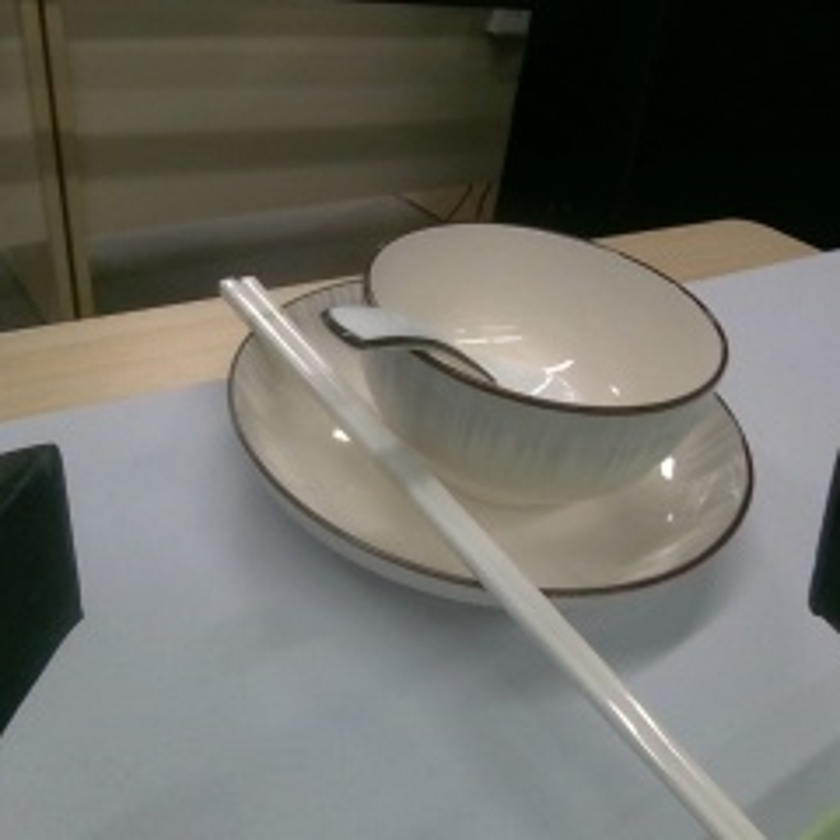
[request] Which direction, right or left, gets the bowl near [540, 302] over to the spoon near [376, 327]?
[reply] left
[request] Is the bowl near [540, 302] thinner than 0.07m in width?
[reply] no
[request] If someone slid the smooth white chopstick near [400, 463] over to the spoon near [376, 327], would it travel up or down in the frame?
[reply] up
